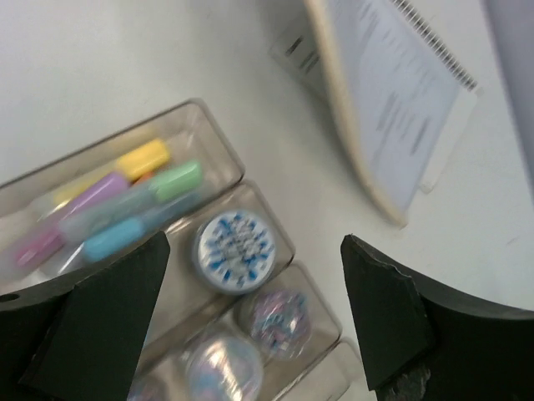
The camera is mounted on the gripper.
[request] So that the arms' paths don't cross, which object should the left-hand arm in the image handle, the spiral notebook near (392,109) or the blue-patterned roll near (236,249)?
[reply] the blue-patterned roll
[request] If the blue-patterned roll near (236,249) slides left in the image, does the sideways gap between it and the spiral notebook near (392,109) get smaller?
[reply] no
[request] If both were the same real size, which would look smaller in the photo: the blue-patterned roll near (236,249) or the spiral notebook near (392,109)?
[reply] the spiral notebook
